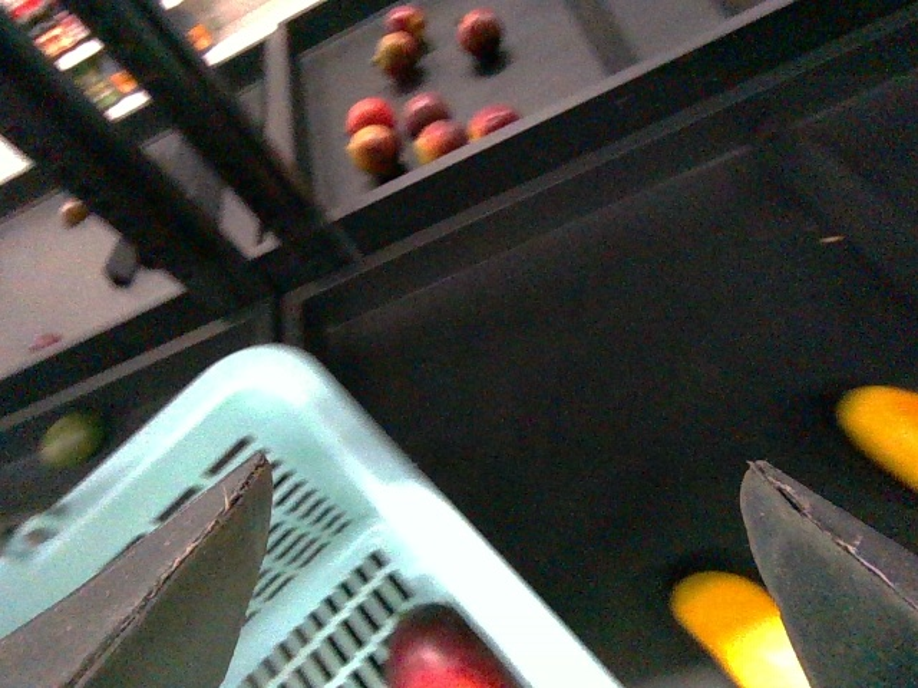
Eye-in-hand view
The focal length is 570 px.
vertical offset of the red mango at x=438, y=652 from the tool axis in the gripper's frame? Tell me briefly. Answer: Move 26.8cm down.
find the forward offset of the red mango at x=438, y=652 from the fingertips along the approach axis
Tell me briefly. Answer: Around 13.4cm forward.
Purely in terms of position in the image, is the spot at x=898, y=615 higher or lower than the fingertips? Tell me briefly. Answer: In the image, the spot at x=898, y=615 appears lower than the fingertips.
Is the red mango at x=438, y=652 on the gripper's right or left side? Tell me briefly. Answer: Hmm, left.
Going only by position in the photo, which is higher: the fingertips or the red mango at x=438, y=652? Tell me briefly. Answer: In the photo, the fingertips appear higher than the red mango at x=438, y=652.
